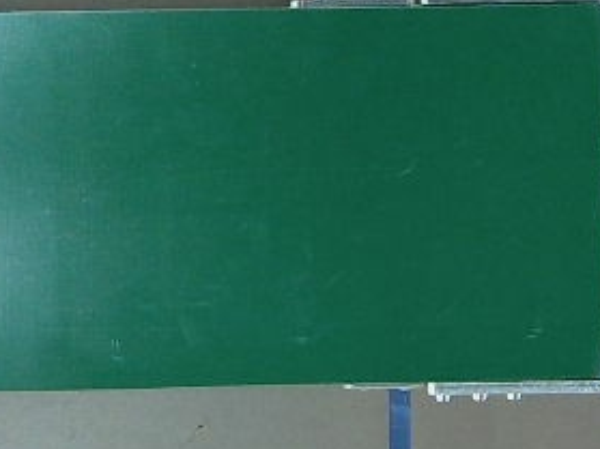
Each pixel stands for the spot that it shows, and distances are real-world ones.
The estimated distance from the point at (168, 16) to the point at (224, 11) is 2.2 cm.
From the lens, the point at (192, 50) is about 39.7 cm away.
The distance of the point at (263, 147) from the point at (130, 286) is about 7.7 cm.
